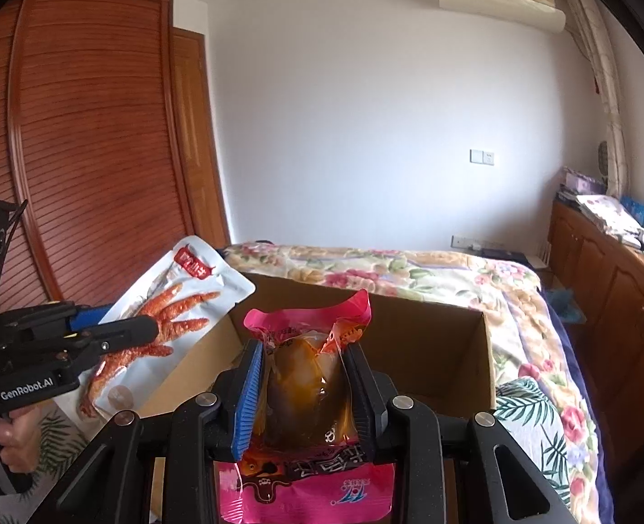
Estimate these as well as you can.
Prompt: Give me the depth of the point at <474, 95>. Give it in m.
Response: 1.313

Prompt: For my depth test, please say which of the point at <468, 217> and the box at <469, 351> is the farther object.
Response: point at <468, 217>

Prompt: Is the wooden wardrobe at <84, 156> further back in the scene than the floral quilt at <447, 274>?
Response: no

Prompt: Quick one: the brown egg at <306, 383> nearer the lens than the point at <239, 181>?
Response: yes

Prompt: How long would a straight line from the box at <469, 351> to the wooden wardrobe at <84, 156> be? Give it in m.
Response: 1.052

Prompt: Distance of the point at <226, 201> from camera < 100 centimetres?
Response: no

